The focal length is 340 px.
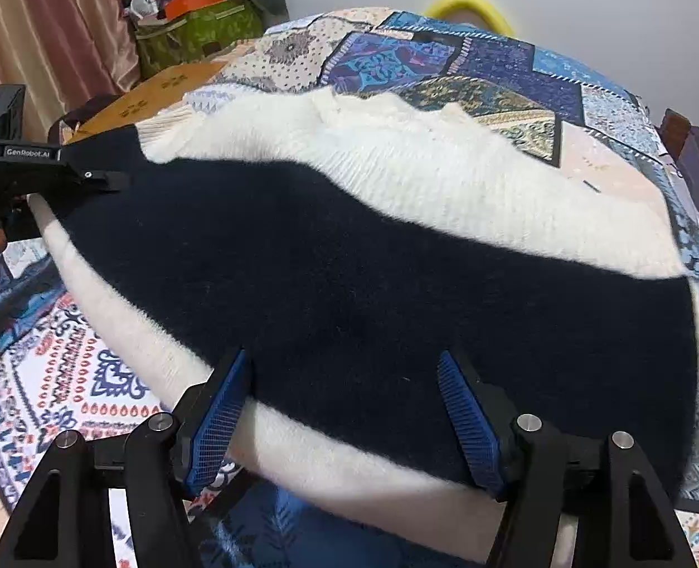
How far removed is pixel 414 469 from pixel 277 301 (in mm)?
74

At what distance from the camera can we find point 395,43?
488 millimetres

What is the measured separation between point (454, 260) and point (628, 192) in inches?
6.74

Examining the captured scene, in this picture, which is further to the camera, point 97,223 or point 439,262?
point 97,223

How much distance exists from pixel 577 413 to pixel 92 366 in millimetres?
200

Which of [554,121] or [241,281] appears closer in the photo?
[241,281]

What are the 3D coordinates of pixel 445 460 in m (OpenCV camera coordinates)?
(0.026, 0.048, 0.083)

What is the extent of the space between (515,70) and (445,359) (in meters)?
0.53

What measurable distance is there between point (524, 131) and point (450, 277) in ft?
0.60

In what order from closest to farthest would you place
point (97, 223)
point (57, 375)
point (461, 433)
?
point (461, 433) < point (57, 375) < point (97, 223)

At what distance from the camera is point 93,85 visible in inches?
43.26

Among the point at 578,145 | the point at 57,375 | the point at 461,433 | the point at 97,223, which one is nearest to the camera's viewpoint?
the point at 461,433

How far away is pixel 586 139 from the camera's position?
214mm

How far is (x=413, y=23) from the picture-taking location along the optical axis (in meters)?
0.54

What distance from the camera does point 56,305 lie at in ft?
0.50

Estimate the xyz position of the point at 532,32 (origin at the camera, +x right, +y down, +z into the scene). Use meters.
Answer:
(0.688, -0.919, 0.885)

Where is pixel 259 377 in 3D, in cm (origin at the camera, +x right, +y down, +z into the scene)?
(-2.9, 3.0, 10.6)

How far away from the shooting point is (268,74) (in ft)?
1.71

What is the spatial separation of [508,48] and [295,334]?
60.3cm

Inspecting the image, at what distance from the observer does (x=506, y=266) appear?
0.414 feet

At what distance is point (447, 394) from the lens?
0.10 meters

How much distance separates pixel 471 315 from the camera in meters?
0.12

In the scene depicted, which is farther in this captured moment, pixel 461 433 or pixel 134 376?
pixel 134 376
